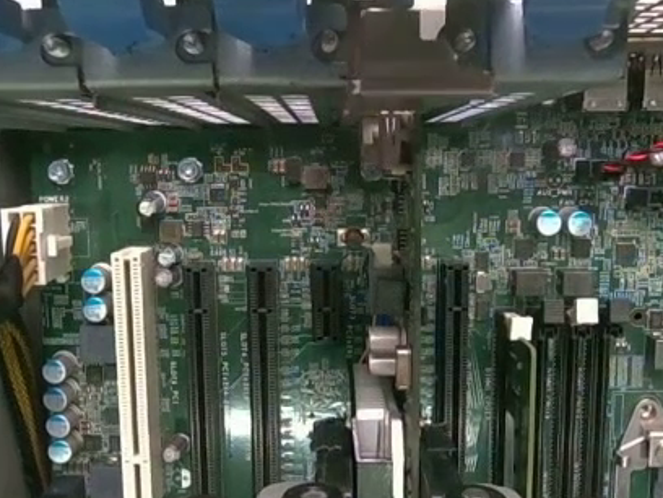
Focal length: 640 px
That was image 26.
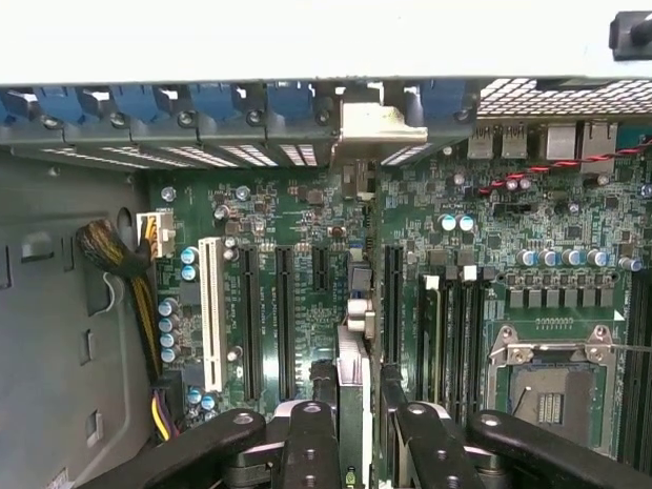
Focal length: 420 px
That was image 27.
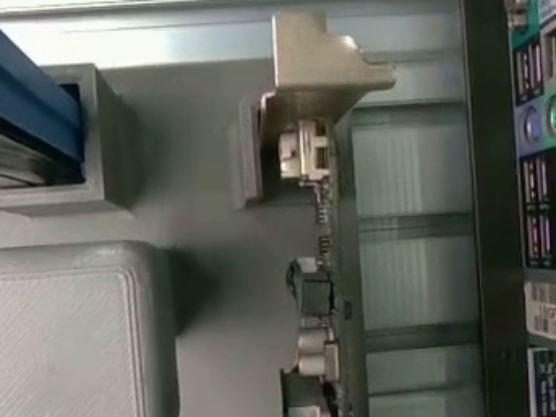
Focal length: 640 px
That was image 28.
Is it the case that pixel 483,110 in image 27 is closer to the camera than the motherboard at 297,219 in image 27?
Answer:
Yep.
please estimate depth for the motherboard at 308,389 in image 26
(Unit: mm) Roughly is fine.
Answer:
213 mm.
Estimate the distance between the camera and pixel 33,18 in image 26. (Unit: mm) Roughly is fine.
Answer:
91 mm.
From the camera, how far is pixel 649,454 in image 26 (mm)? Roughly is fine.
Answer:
212 mm.
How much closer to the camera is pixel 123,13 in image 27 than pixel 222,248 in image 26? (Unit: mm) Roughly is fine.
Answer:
129 mm.
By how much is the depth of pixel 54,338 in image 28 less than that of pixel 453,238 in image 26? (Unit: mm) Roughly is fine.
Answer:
130 mm.
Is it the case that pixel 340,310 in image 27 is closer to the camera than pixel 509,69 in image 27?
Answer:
Nope.
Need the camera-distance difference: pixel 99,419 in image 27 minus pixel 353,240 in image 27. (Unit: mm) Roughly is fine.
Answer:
-46 mm.
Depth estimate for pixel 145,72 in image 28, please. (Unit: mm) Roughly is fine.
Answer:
223 mm.
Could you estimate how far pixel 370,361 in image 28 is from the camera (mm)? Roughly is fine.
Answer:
226 mm.
